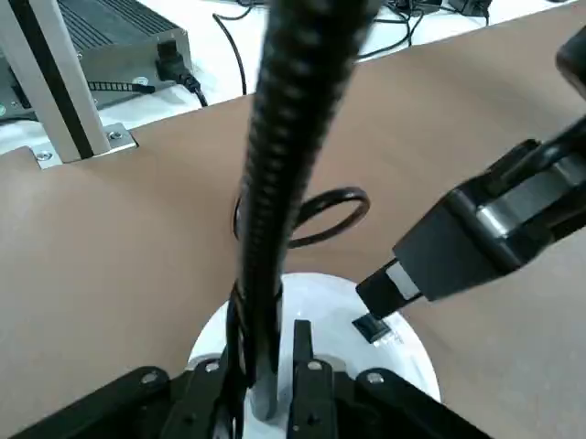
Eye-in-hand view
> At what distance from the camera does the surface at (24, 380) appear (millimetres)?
196
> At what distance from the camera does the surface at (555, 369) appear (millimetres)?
226
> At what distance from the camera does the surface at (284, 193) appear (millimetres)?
57
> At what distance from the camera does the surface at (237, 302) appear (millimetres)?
92
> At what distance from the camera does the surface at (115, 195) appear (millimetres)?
293
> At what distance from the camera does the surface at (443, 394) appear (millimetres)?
209
